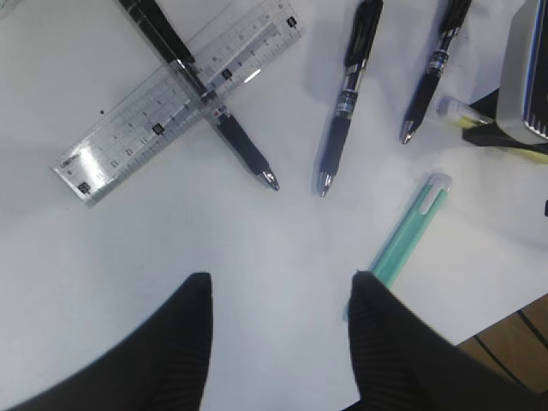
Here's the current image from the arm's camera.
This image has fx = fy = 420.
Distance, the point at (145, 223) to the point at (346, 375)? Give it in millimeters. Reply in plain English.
Approximately 173 millimetres.

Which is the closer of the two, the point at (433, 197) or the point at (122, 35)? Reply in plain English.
Pretty sure it's the point at (122, 35).

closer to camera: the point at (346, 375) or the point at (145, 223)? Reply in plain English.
The point at (145, 223) is closer.

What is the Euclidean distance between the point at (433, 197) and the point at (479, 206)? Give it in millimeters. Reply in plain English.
That's roughly 58 millimetres.

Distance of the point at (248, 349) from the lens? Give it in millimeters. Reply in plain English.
It's roughly 265 millimetres from the lens.

